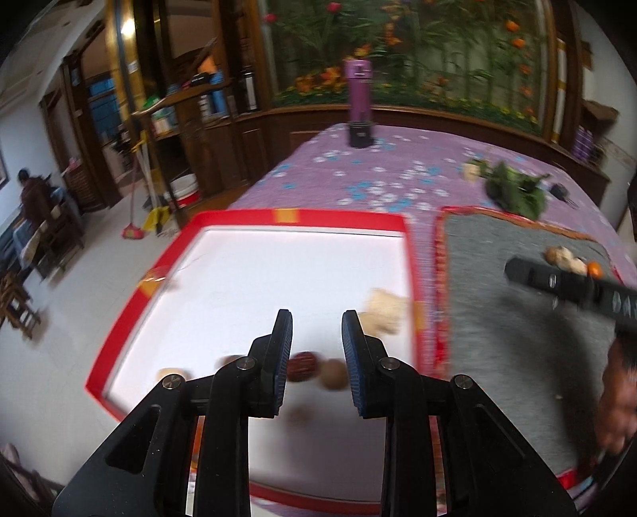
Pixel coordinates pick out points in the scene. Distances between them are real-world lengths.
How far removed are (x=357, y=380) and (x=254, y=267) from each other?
194mm

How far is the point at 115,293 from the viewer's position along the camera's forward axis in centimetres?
129.7

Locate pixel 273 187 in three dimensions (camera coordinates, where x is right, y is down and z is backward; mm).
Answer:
(-71, -124, -401)

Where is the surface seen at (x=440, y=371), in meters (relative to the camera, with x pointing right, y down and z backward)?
(0.096, 0.086, -0.157)

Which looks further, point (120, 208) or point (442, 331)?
point (120, 208)

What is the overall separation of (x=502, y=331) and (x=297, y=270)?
0.686 feet

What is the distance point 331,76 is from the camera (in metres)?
1.104

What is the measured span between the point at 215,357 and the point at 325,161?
1.414ft

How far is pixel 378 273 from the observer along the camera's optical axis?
9.04 inches

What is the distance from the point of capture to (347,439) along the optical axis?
12.6 centimetres

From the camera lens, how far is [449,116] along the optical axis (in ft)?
3.398

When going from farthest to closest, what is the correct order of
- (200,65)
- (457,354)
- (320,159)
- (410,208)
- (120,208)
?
(120,208)
(200,65)
(320,159)
(410,208)
(457,354)

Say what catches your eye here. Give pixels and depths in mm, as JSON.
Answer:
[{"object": "round brown fruit", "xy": [333, 374], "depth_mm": 160}]

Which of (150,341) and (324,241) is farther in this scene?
(324,241)

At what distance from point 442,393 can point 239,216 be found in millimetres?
287

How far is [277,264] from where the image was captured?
0.250m

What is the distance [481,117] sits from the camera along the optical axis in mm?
1002

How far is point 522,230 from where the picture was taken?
265 millimetres
